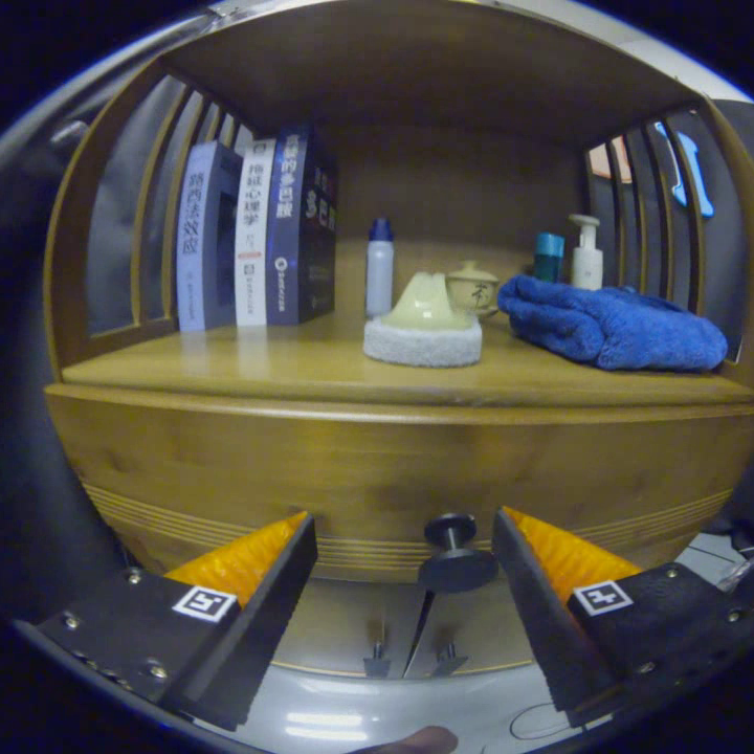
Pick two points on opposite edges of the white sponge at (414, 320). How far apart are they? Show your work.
Actual size ≈ 6.9 cm
Edge pixels: (369, 320), (478, 320)
Size in the image = 478 − 369 = 109 px
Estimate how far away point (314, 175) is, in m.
0.294
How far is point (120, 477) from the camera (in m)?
0.156
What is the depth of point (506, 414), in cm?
15.5
